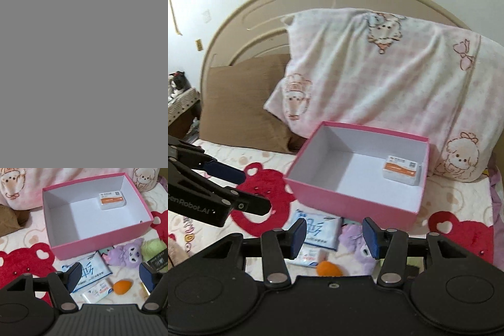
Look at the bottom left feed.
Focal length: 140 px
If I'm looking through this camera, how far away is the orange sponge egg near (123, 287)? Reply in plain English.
About 0.363 m from the camera.

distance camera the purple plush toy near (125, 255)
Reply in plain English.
The camera is 0.391 m from the purple plush toy near (125, 255).

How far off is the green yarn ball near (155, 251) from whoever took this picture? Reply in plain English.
Looks like 0.357 m.

